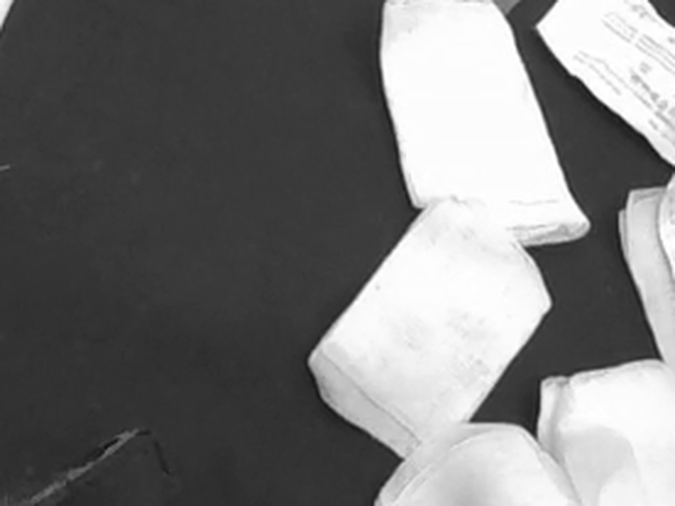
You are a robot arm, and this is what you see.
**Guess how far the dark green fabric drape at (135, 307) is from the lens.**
roughly 10.1 inches

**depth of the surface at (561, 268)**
roughly 11.6 inches

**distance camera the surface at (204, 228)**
roughly 10.6 inches

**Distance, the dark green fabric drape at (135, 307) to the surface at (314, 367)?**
roughly 1.9 inches

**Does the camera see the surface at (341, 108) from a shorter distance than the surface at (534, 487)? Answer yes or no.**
no

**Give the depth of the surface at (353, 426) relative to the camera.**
roughly 10.2 inches

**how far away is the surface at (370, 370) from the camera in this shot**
roughly 10.2 inches

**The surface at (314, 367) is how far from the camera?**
roughly 10.2 inches

